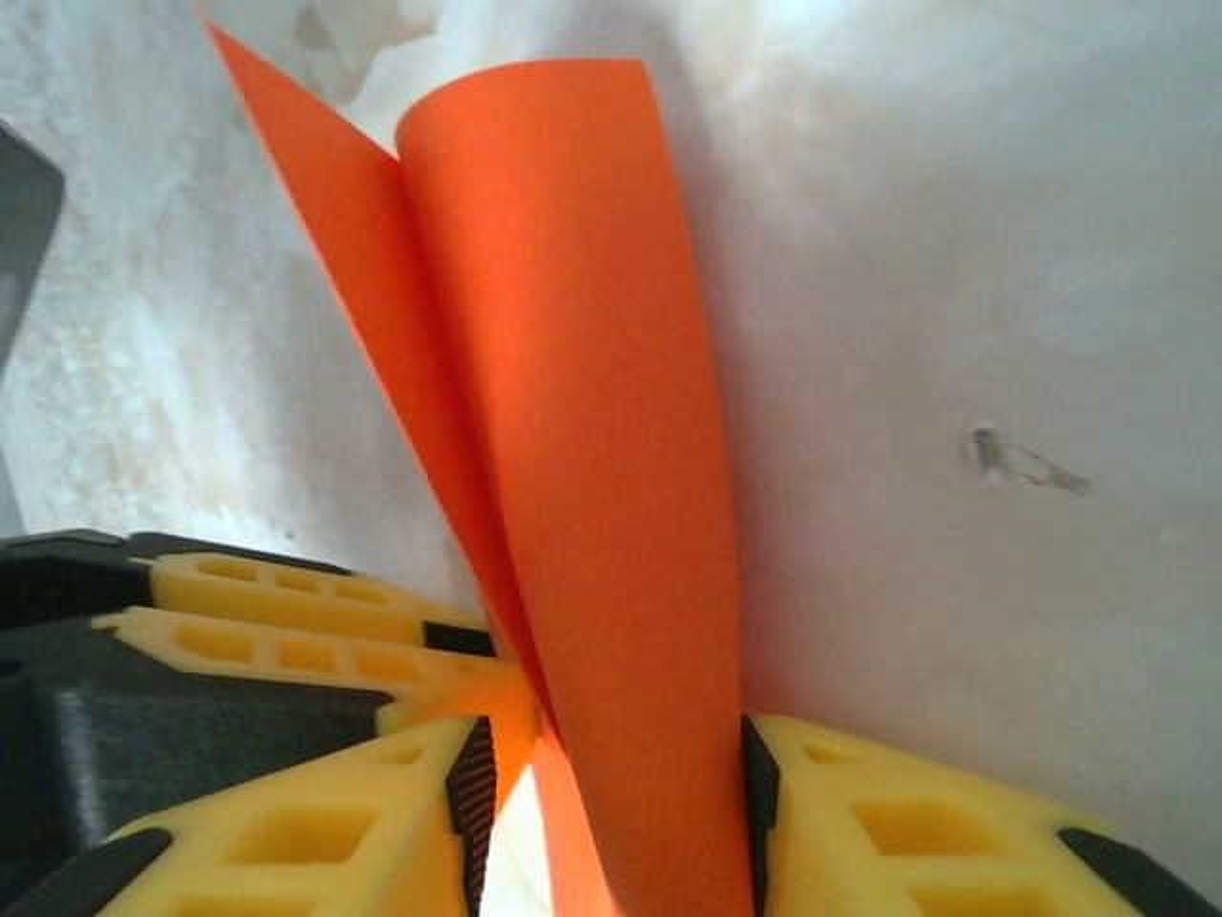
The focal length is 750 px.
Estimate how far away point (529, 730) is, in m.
0.12
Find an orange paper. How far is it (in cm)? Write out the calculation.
Location: (554, 497)
Endpoints: (443, 89), (748, 864)
Size in pixels = √((748 − 443)² + (864 − 89)²) = 833 px
Real size ≈ 10.6 cm
Distance from the camera = focal length × real size ÷ size in pixels = 750 × 10.6 ÷ 833 = 9.5 cm
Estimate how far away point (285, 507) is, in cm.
19.9
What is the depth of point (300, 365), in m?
0.17
